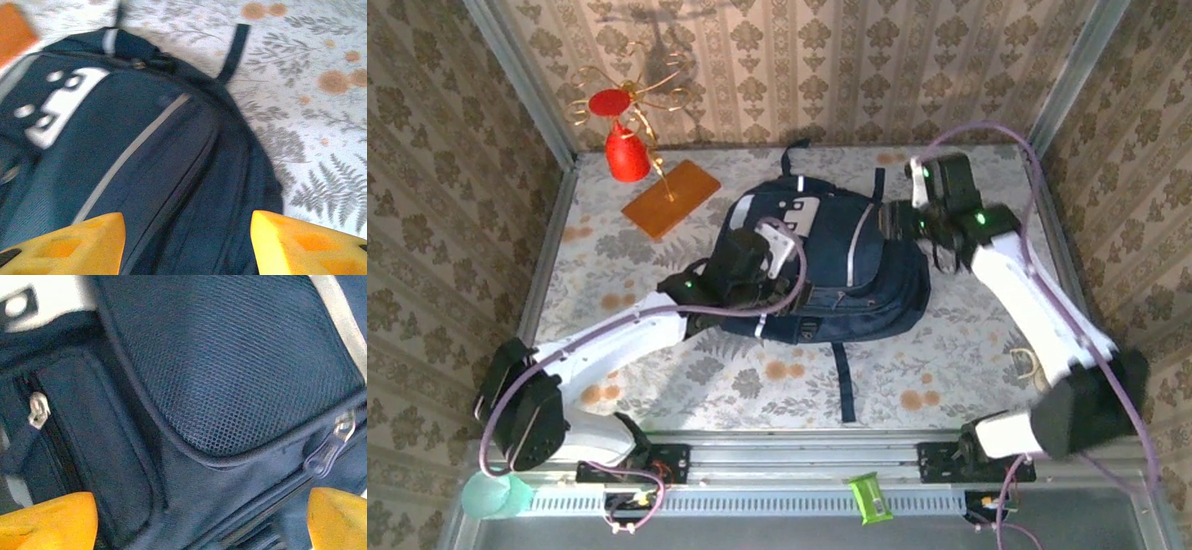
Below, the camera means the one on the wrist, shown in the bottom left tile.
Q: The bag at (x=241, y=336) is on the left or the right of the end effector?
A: right
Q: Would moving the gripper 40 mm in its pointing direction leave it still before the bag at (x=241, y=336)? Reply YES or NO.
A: YES
